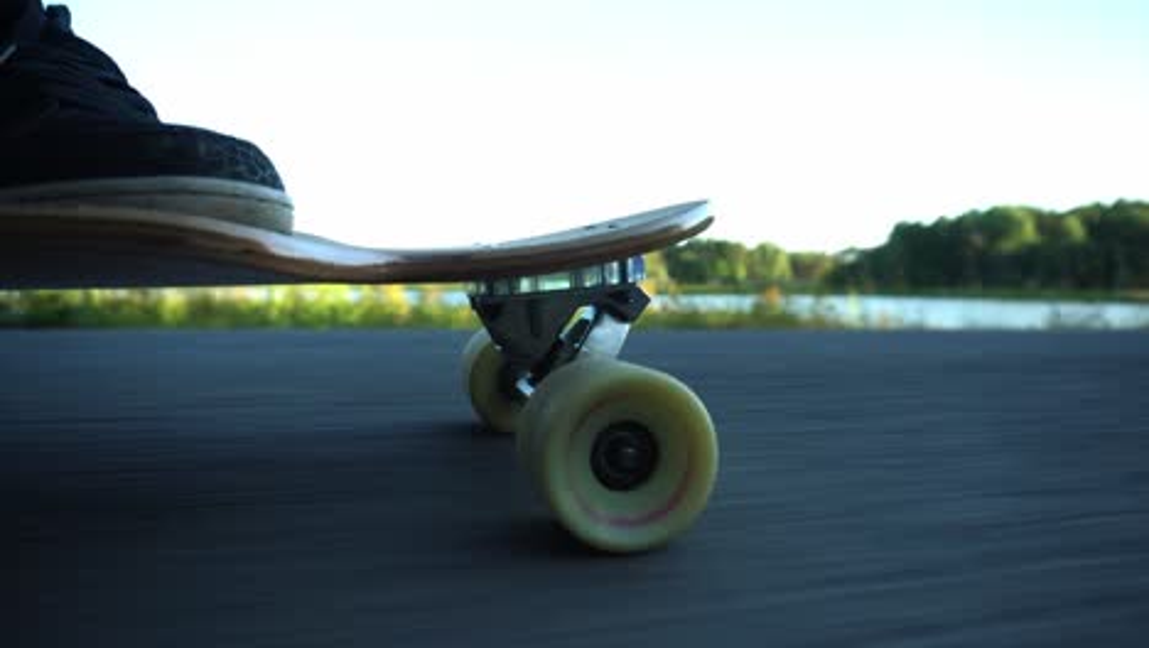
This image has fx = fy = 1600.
**Between the skateboard truck at column 558, row 317 and the yellow skateboard wheel at column 619, row 452, which is further from where the shot was taken? Reply in plain English.**
The skateboard truck.

